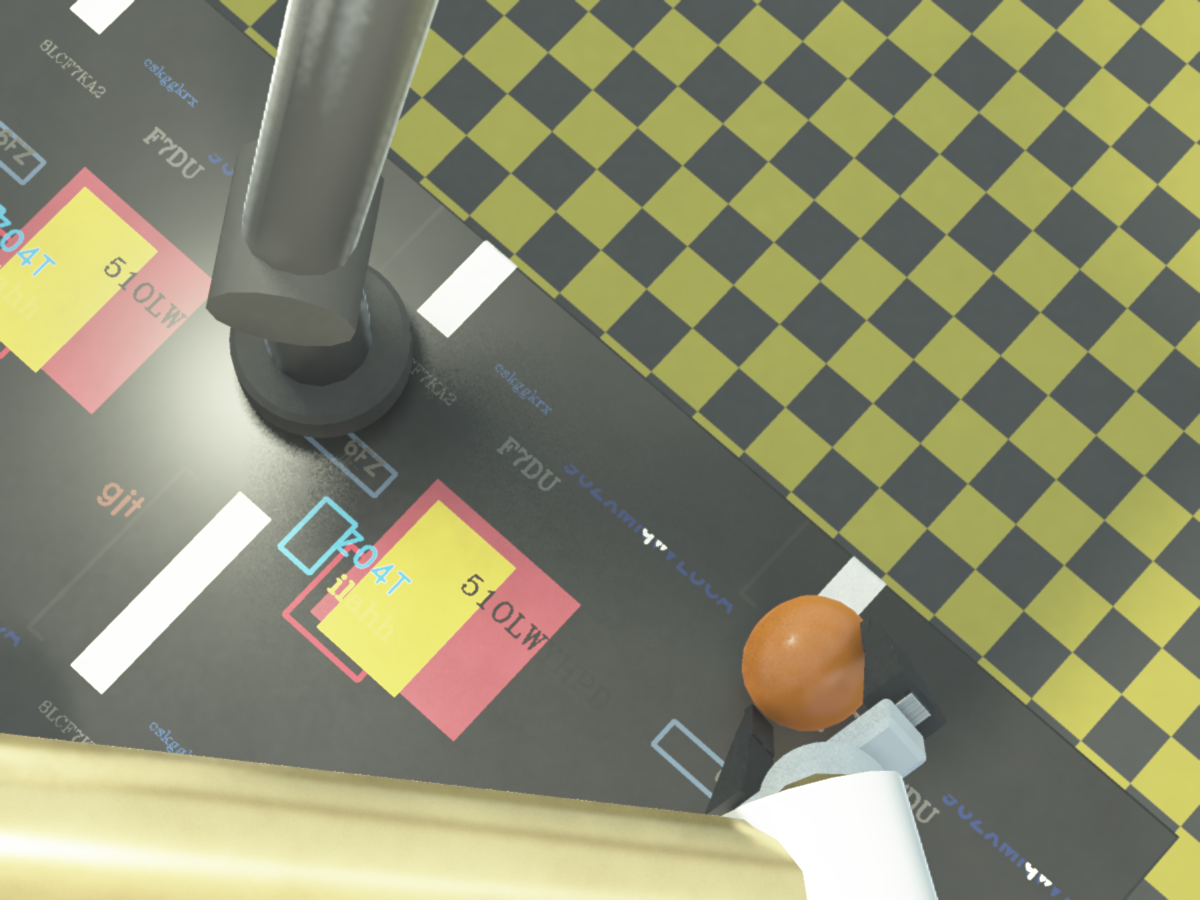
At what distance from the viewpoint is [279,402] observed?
1859 millimetres

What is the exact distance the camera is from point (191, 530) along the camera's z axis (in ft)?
6.144

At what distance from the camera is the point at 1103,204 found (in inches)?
110.09

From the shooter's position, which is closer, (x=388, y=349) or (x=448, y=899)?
(x=448, y=899)

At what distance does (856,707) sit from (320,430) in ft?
1.200

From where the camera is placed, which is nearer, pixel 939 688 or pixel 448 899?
pixel 448 899

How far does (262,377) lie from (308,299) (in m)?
0.199

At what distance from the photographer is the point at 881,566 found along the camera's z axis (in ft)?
8.861

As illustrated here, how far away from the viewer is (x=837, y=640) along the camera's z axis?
68.21 inches

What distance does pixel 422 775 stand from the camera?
6.006ft

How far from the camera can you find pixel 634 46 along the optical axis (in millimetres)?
2839

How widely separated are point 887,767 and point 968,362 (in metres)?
1.189

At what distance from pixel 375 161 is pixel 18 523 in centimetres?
45.5

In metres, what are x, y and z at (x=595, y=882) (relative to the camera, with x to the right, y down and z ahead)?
(-0.002, 0.196, 1.424)

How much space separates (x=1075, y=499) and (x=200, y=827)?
4.849ft

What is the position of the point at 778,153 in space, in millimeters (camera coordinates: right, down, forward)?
(159, -265, 2809)

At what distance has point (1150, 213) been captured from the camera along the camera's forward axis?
2.794m

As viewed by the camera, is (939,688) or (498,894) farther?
(939,688)

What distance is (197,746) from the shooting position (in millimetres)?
1835

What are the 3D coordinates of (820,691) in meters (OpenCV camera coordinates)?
(0.121, 0.133, 1.729)

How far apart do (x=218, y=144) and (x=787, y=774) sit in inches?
23.85

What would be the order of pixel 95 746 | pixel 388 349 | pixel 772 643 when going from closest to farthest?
1. pixel 95 746
2. pixel 772 643
3. pixel 388 349

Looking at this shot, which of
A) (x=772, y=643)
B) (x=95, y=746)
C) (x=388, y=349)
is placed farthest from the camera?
(x=388, y=349)
